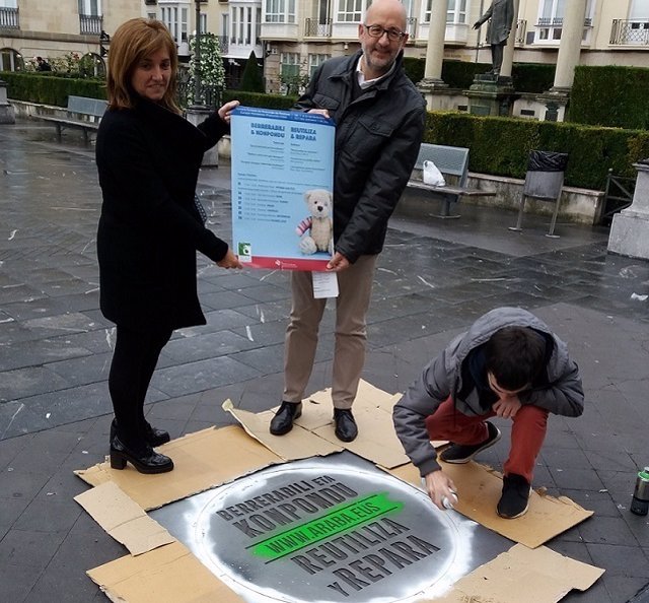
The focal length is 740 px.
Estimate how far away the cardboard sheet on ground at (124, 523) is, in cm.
283.6
